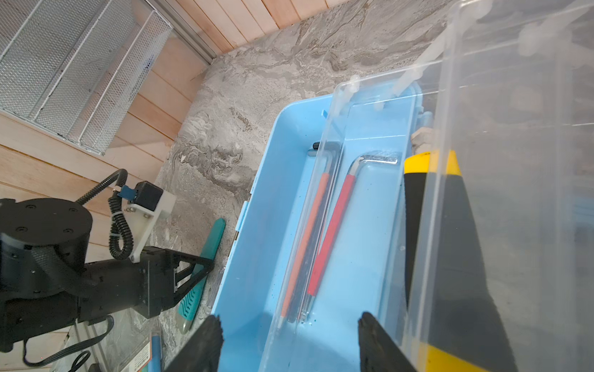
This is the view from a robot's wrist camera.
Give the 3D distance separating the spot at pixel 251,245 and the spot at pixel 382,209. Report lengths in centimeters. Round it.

14 cm

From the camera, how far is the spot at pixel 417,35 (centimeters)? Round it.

31 cm

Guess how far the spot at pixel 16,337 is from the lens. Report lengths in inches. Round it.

8 in

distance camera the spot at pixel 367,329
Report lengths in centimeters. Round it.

9 cm

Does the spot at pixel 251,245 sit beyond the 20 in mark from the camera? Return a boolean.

false

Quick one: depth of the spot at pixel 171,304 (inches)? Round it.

11 in

